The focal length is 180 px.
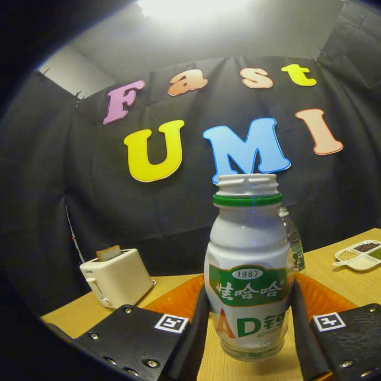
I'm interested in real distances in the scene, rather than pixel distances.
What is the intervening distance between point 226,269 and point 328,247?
0.523m

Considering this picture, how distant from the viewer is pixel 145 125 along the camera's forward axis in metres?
0.871

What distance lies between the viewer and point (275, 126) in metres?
0.740

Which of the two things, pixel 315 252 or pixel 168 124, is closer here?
pixel 315 252

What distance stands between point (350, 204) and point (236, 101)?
81.7cm

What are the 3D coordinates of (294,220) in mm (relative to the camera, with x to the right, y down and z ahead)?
(420, 144, 651)

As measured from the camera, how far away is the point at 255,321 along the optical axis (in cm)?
7.8

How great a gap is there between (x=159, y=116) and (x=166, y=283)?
83.9 centimetres

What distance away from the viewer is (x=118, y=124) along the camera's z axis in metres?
0.900

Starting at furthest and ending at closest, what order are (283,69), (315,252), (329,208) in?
(283,69), (329,208), (315,252)

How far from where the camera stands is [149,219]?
30.50 inches

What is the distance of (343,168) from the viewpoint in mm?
623

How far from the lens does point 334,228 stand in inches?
23.43

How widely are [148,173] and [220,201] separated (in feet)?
2.477

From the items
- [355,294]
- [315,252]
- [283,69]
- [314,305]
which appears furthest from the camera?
[283,69]

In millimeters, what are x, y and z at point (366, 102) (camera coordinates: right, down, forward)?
(865, -601, 522)

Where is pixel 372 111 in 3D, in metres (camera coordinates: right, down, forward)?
(0.877, -0.532, 0.502)

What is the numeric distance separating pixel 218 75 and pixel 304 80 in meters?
0.516

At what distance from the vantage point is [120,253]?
51.5cm

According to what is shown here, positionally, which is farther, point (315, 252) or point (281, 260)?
point (315, 252)

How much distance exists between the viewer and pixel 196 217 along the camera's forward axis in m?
0.740

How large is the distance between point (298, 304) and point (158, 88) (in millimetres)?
1175
